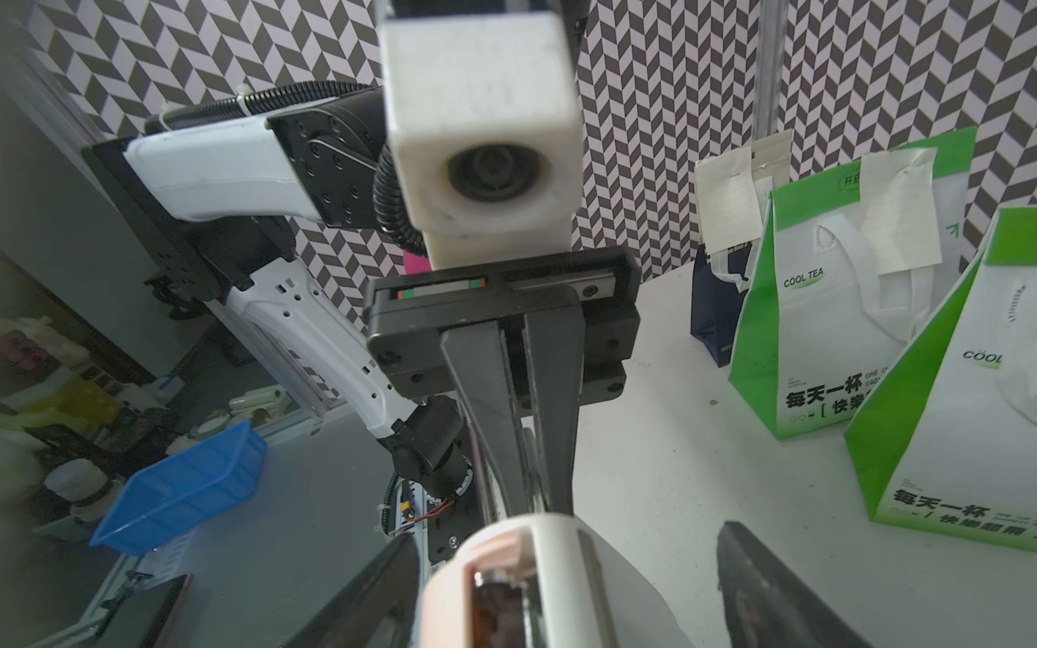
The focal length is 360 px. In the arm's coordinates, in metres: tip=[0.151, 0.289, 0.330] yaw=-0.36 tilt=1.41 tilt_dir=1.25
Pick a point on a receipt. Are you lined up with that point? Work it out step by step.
Receipt: pixel (898, 213)
Where the gripper would land if it went straight down: below the image
Error right in the image ≈ 0.306 m
Error up in the image ≈ 0.286 m
Image right, in the arm's axes = (cos(yaw), sin(yaw)) = (cos(-0.36), sin(-0.36)) = (0.936, -0.352)
Image up, in the arm's axes = (-sin(yaw), cos(yaw)) = (0.352, 0.936)
Move = error right × image right + error up × image up = 0.306 × (0.936, -0.352) + 0.286 × (0.352, 0.936) = (0.387, 0.160) m
Target = tip + move = (0.151, 0.289) + (0.387, 0.160) = (0.538, 0.449) m
Distance to move = √(0.387² + 0.160²) = 0.419 m
Lined up (within 0.02 m)? 0.419 ≥ 0.02, so no
